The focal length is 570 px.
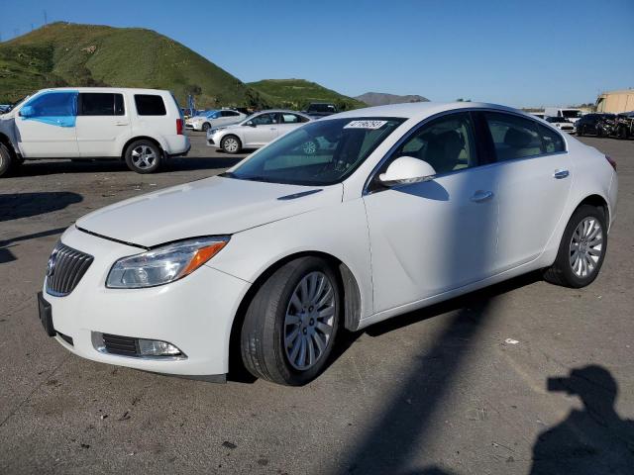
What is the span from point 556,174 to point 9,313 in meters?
4.29

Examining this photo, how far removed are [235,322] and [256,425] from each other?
52 centimetres

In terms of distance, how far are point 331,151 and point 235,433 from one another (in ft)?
6.75

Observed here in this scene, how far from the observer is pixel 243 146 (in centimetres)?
1920

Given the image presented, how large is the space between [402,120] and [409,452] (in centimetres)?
216

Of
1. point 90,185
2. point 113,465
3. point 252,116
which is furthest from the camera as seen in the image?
point 252,116

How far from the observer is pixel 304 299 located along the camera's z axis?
3.14 metres

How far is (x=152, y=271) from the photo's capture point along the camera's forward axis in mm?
2830

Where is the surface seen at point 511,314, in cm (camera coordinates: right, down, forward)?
(146, 57, 429)

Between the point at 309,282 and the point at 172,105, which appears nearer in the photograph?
the point at 309,282

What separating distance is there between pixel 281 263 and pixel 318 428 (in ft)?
2.79

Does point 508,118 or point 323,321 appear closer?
point 323,321

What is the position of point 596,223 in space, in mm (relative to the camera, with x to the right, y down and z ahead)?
(2341, -120, 4801)

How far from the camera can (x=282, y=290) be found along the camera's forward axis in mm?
2957

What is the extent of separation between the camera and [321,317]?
3.26 meters

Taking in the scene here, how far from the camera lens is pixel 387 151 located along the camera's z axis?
3.57m

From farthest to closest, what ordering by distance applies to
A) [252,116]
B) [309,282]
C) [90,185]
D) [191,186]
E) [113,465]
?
[252,116]
[90,185]
[191,186]
[309,282]
[113,465]

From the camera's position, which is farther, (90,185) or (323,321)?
(90,185)

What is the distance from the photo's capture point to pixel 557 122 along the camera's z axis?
3688cm

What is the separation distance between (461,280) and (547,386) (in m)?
0.90

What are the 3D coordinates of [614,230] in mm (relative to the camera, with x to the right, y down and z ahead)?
(3724, -93, 7180)

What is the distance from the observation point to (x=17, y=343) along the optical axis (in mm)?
3781

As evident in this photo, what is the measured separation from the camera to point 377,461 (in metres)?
2.54
